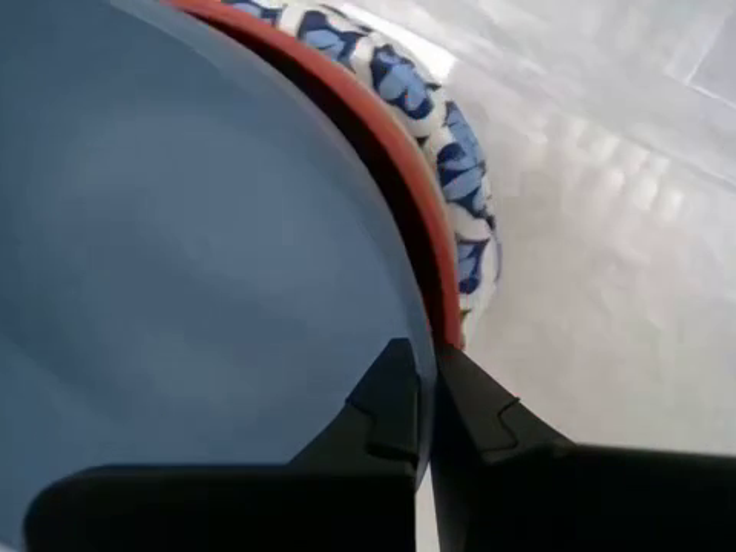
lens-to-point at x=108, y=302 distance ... 13.8 cm
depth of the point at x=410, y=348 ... 9.7 cm
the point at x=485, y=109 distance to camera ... 21.8 cm
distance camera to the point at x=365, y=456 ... 5.9 cm
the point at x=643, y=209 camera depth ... 21.7 cm
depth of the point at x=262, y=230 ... 12.2 cm
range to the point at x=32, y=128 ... 11.9 cm
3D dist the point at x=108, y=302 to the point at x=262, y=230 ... 5.4 cm
